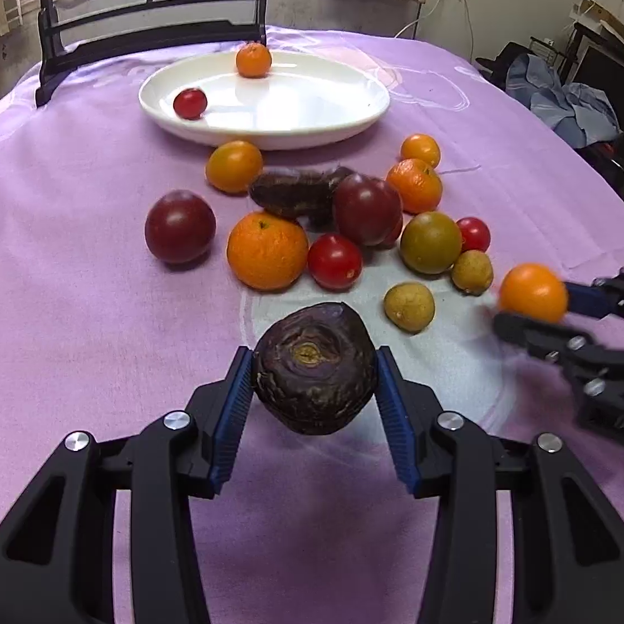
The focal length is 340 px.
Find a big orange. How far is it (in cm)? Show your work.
Location: (266, 245)
Edge pixels: (228, 240), (305, 265)
Size in the image = √((305 − 228)² + (265 − 240)²) = 81 px
Physical size ≈ 4.2 cm
Depth = focal length × physical size ÷ size in the image = 340 × 4.2 ÷ 81 = 17.6 cm
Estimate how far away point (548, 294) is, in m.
0.140
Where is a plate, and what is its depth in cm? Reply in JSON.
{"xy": [312, 99], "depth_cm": 34.4}
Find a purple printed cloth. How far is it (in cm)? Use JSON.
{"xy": [28, 318], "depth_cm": 14.9}
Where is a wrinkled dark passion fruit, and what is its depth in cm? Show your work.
Location: (315, 358)
Edge pixels: (262, 402), (370, 339)
Size in the image = √((370 − 262)² + (402 − 339)²) = 125 px
Physical size ≈ 4.2 cm
Depth = focal length × physical size ÷ size in the image = 340 × 4.2 ÷ 125 = 11.4 cm
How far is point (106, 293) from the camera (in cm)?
17.0
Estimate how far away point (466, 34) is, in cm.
102.7
